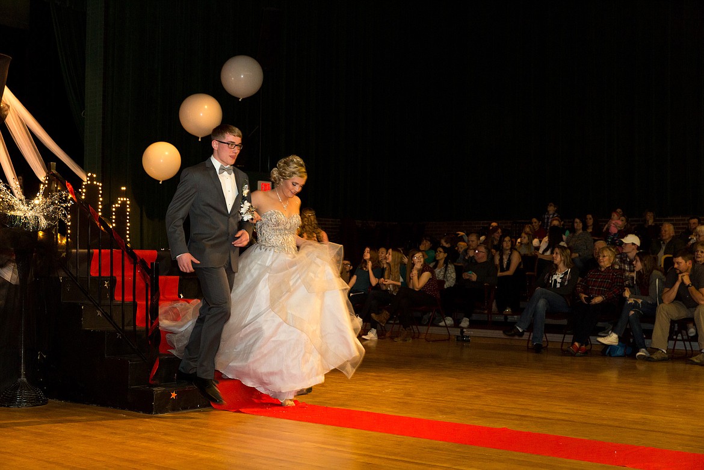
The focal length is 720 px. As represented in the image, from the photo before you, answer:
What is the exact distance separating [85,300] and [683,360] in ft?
19.2

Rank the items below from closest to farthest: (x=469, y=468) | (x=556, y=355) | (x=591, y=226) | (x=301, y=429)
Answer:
1. (x=469, y=468)
2. (x=301, y=429)
3. (x=556, y=355)
4. (x=591, y=226)

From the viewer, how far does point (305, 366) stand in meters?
4.44

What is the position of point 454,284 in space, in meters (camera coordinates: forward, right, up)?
(9.83, 1.40, -0.67)

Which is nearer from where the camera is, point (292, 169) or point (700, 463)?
point (700, 463)

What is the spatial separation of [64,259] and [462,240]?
775cm

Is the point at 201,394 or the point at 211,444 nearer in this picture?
the point at 211,444

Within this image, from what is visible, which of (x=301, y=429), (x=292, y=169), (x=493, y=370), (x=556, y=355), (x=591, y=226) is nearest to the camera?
(x=301, y=429)

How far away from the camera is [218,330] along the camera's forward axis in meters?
4.16

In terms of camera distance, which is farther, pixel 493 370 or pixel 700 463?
pixel 493 370

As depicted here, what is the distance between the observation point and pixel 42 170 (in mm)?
7887

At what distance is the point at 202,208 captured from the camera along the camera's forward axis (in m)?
4.12

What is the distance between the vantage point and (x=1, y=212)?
4.64 m

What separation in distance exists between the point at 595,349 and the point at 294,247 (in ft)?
16.5

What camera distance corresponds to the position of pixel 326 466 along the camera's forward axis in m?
3.14

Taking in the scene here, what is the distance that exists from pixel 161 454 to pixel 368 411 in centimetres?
152

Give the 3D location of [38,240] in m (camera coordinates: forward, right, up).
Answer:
(4.81, -2.09, -0.04)

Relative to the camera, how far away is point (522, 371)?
643 centimetres

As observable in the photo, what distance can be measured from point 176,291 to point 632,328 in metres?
4.69

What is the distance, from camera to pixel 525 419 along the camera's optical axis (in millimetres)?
4277

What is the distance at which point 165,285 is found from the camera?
6316 millimetres

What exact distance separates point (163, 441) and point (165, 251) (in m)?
4.26

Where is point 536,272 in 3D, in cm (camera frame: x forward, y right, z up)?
(1001, 256, -52)
